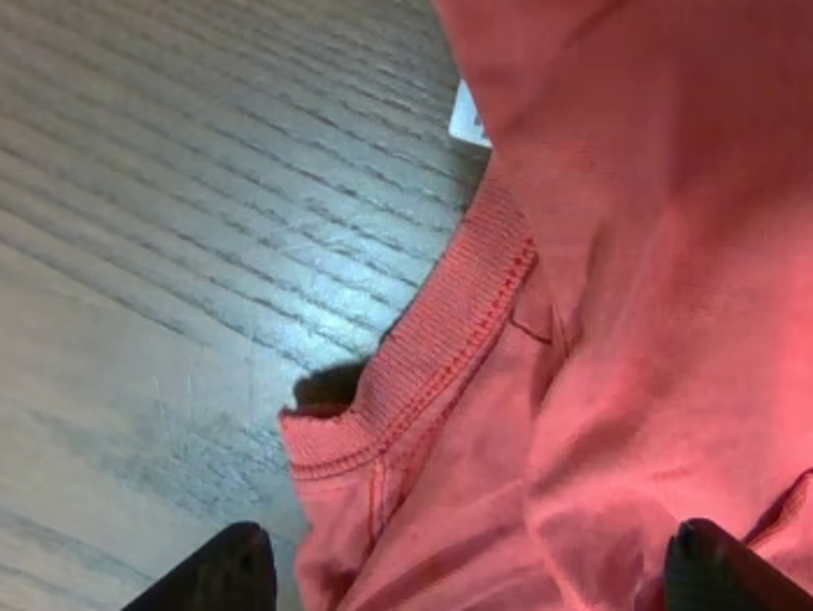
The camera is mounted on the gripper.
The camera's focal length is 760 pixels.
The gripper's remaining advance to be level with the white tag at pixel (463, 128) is 8.8 cm.
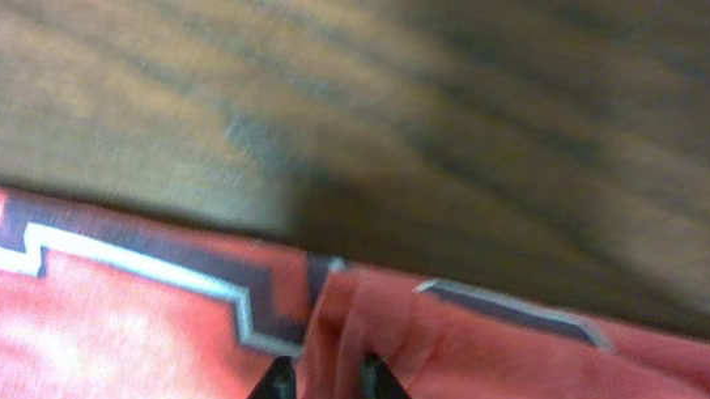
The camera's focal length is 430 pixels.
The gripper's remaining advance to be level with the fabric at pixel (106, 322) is 1.1 cm.
